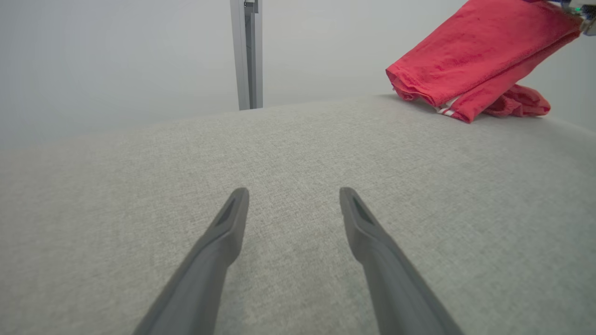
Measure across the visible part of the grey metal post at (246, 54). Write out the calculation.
Actual size ~ 6.6 cm
Edges: (234, 55), (262, 54)
Apparent size = sqrt((262 - 234)**2 + (55 - 54)**2) = 28 px
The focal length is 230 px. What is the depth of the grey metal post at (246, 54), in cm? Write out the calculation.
Distance = focal length * actual size / apparent size = 230 * 6.6 / 28 = 54.2 cm
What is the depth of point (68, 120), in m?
0.413
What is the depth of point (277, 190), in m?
0.157
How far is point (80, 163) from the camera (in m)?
0.179
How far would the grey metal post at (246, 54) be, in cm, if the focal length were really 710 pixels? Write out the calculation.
Distance = focal length * actual size / apparent size = 710 * 6.6 / 28 = 167.4 cm
